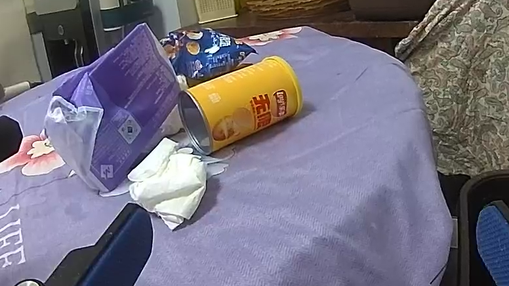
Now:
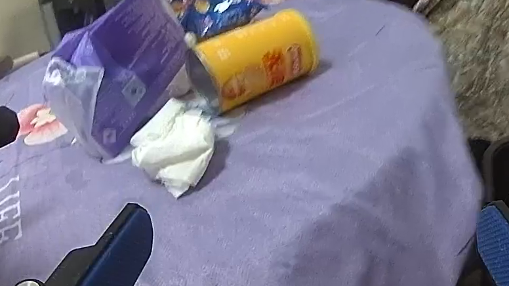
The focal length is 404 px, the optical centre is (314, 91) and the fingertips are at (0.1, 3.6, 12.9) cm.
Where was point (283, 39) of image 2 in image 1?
[269, 84]
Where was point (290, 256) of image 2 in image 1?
[276, 283]
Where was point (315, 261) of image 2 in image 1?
out of view
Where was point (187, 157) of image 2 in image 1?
[181, 194]
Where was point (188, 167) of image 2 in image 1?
[182, 202]
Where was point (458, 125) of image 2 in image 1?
[432, 165]
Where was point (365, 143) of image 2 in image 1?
[345, 183]
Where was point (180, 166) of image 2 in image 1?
[175, 201]
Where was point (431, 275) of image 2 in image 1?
out of view
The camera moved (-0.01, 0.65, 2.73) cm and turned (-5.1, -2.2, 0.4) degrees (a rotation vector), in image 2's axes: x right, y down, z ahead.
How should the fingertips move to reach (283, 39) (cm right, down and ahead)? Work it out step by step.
In image 1: (269, 84)
Lens distortion: small
With the camera's turn undone = (269, 84) rotated by (5.1, 2.2, -0.4) degrees = (284, 48)
Disparity in y = 48 - 39 = 9 px, too small to triangulate
Depth by eye ≈ 37.3 cm
Right of the camera = (x - centre x) × depth / focal length = (283 - 314) × 37.3 / 404 = -2.9 cm
Down from the camera = (y - centre y) × depth / focal length = (39 - 91) × 37.3 / 404 = -4.8 cm
From the fingertips = (right, down, depth) - fingertips = (-2.9, -4.8, 37.3) - (0.1, 3.6, 12.9) = (-3.0, -8.4, 24.4) cm
Would the fingertips close on that exact spot? no
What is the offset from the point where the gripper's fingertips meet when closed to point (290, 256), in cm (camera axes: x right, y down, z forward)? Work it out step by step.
In image 1: (276, 283)
Lens distortion: too large to triangulate
Depth by eye ≈ 20.3 cm
Right of the camera ≈ -1.3 cm
Down from the camera ≈ 8.9 cm
From the fingertips = (right, down, depth) - fingertips = (-1.3, 8.9, 20.3) - (0.1, 3.6, 12.9) = (-1.4, 5.3, 7.4) cm
Would the fingertips close on that exact spot? no
